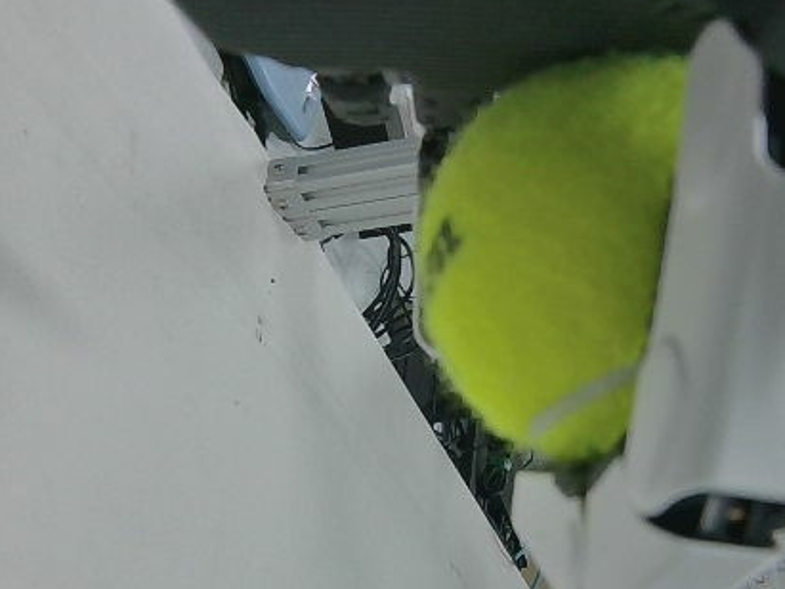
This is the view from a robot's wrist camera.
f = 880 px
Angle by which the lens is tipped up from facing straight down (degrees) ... 72
